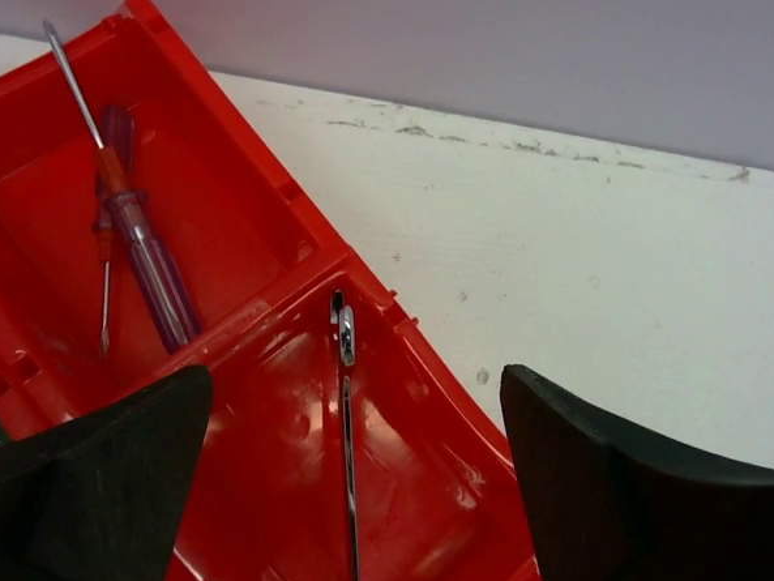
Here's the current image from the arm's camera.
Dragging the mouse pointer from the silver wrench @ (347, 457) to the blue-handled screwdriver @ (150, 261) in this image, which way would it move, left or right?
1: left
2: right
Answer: 1
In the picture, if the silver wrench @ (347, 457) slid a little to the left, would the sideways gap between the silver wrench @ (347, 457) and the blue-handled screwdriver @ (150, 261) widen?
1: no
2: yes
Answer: 1
